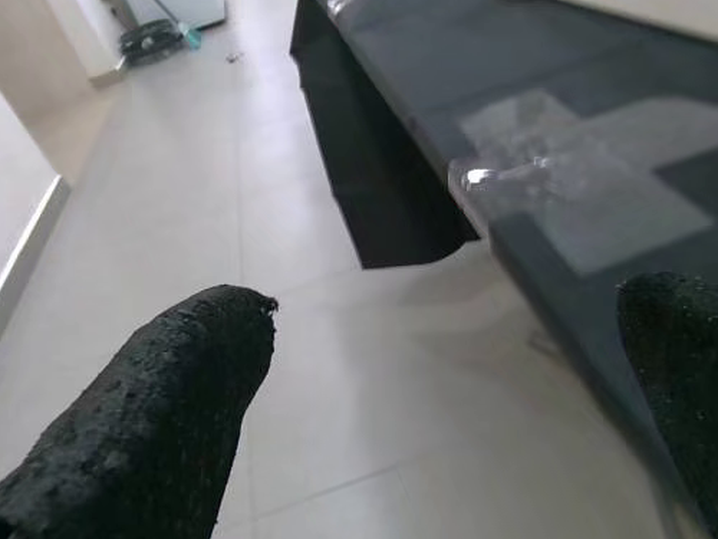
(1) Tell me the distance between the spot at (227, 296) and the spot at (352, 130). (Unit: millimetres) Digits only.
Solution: 755
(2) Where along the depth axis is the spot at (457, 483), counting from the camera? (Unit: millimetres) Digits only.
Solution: 865
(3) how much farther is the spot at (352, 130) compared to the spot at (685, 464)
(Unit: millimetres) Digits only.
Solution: 744
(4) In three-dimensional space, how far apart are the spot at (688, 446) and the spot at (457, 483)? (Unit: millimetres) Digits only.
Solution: 842
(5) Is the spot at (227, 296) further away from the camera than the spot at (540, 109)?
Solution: no
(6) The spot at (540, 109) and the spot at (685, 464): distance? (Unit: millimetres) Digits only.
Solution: 241
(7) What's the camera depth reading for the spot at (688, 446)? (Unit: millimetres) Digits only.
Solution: 80
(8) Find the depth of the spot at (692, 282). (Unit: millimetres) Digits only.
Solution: 89
